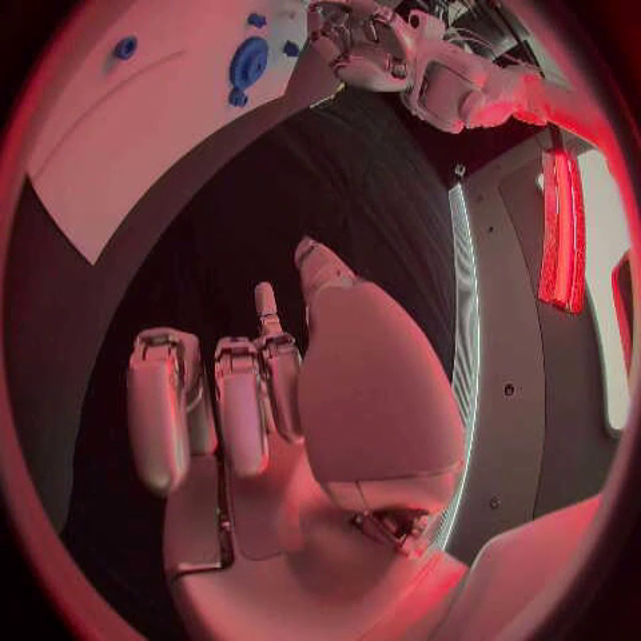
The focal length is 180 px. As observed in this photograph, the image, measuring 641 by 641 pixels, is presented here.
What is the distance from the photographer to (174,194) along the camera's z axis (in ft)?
0.598

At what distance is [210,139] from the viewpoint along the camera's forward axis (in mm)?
176

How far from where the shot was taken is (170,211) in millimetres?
196

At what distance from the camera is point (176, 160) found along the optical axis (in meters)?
0.145

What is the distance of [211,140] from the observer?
0.181m
